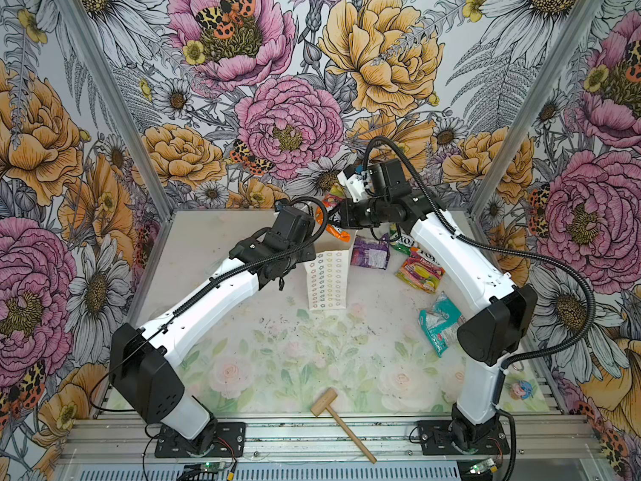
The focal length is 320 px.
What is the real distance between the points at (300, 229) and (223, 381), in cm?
49.8
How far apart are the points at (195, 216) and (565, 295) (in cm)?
119.4
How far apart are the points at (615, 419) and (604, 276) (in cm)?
31.3
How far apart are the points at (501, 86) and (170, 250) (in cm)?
115.9
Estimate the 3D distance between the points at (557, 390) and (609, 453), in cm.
16.3
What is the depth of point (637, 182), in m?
0.665
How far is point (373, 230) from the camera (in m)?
0.719
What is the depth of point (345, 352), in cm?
89.2
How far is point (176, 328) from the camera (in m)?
0.449
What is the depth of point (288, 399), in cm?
81.7
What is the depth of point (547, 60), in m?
0.860
